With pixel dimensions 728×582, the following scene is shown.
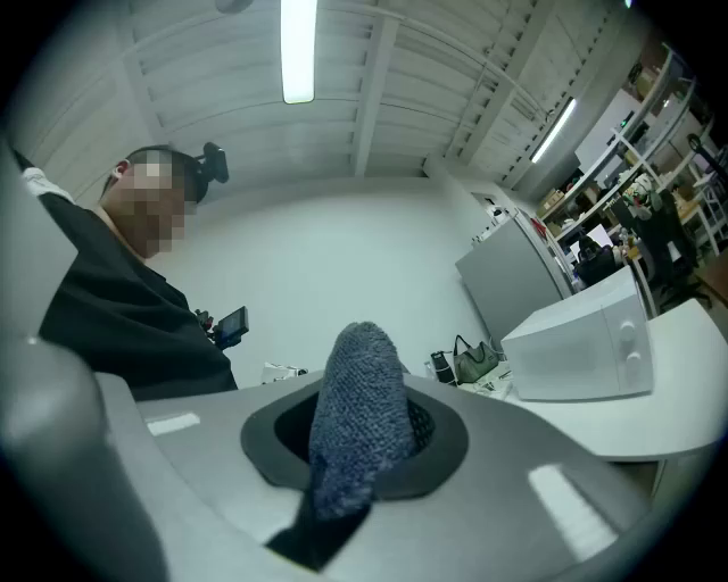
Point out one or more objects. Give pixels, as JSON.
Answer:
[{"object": "cloth", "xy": [358, 415]}]

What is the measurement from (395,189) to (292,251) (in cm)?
114.6

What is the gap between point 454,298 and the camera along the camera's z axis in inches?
43.33

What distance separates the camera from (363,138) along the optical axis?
1137 millimetres

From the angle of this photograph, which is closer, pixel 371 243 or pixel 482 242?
pixel 482 242

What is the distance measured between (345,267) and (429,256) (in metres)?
0.63

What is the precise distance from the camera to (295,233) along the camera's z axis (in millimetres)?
1150

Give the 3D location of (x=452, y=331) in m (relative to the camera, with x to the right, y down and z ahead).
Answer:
(0.568, 0.276, 1.001)

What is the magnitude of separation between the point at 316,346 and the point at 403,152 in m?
1.98

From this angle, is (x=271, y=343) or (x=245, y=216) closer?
(x=271, y=343)

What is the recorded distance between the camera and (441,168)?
4.945 ft

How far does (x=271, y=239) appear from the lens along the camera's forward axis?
1108 mm

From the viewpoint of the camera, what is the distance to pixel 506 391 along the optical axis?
19.65 inches

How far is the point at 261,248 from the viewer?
1068 mm

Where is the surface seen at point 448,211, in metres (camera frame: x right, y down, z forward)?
(0.842, -0.744, 1.496)

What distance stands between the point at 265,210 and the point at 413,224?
3.981ft

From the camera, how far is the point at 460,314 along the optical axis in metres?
1.06
